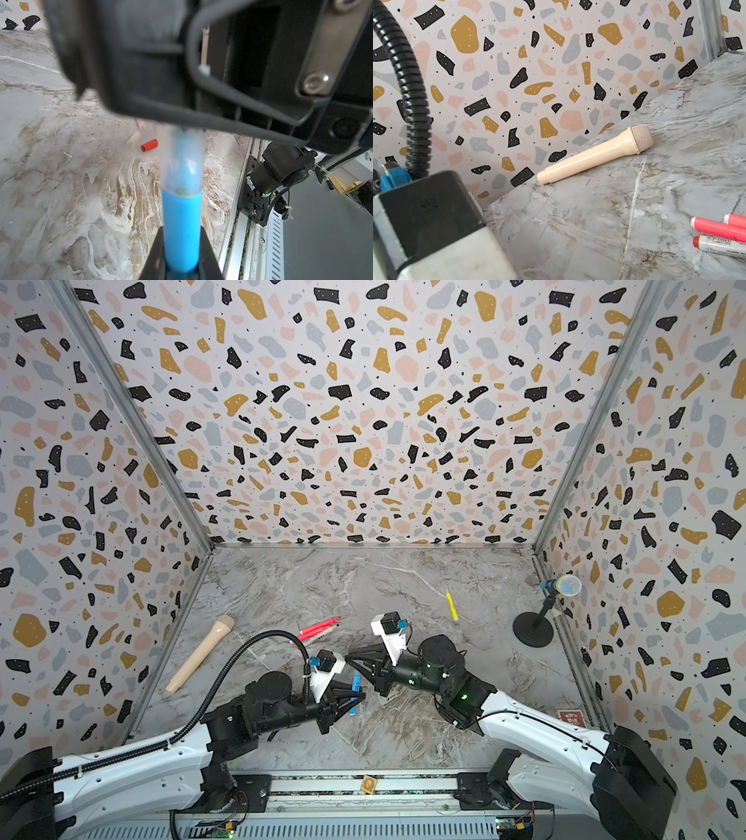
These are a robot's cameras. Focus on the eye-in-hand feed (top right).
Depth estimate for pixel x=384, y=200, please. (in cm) 9.1 cm
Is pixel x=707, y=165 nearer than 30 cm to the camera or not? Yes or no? no
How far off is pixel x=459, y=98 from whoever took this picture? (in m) 0.641 m
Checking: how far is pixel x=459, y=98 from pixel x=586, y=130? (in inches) 12.1 in
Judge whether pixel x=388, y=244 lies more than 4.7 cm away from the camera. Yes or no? yes
